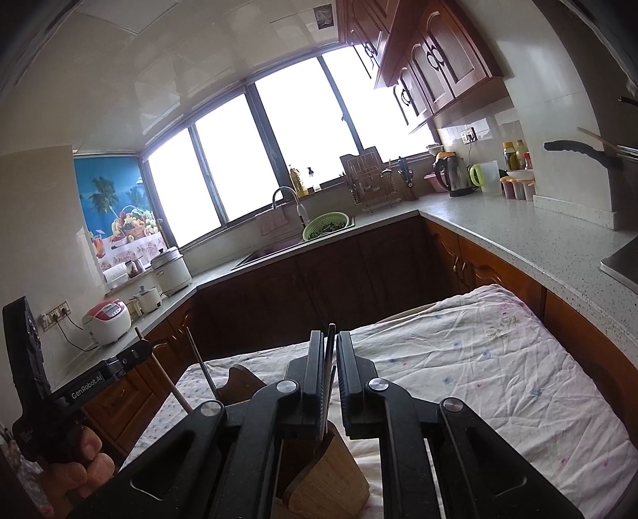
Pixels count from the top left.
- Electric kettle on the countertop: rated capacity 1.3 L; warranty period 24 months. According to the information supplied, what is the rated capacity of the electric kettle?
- 1.3 L
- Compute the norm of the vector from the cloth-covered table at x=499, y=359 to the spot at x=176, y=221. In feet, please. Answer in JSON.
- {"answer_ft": 8.7}
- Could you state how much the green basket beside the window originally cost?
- The price of the basket cannot be determined from the photograph.
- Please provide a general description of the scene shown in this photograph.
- The photograph shows a kitchen with dark wooden cabinets, a pale speckled countertop running around the room, and a wide row of bright windows. In the foreground, black gripper jaws extend over a surface covered with a white patterned cloth, close to a wooden container holding sticks. A hand holding a black device is visible at the left edge.
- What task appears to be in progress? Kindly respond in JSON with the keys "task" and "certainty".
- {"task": "using a gripper to handle thin sticks at a wooden container", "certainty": "moderate"}
